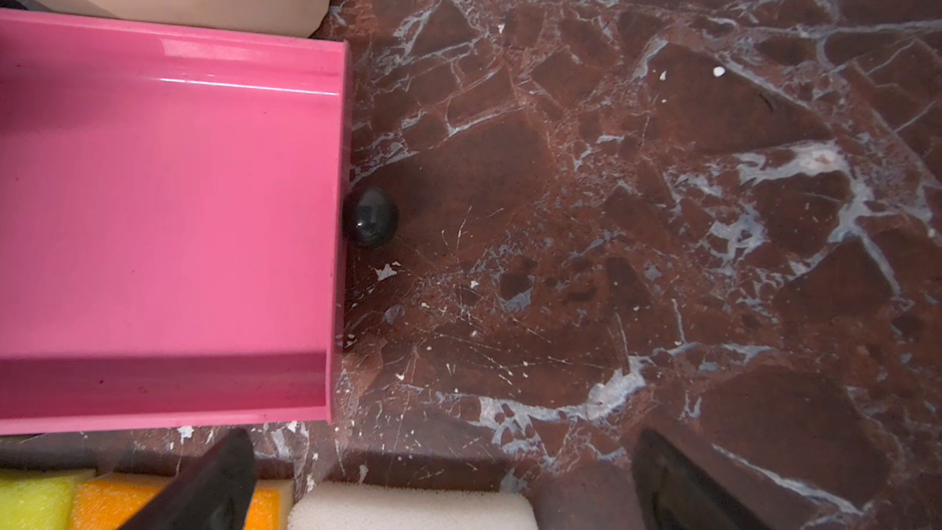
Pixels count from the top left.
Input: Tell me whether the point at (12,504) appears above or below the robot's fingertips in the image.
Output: In the image, the point at (12,504) is below the robot's fingertips.
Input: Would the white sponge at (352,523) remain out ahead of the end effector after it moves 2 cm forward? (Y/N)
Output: Y
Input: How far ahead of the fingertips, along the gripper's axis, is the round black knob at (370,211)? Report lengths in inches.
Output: 4.2 in in the pointing direction.
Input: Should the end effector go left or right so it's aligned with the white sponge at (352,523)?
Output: Left, as far as I can tell.
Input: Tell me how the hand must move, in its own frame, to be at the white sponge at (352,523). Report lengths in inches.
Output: It's 1.6 in to the left, 3.8 in down and 1.3 in forward in the gripper's frame.
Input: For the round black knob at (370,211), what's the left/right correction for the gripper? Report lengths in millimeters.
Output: It comes to 35 mm to the left.
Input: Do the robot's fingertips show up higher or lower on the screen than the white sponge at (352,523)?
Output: In the 2D image, the robot's fingertips appear higher than the white sponge at (352,523).
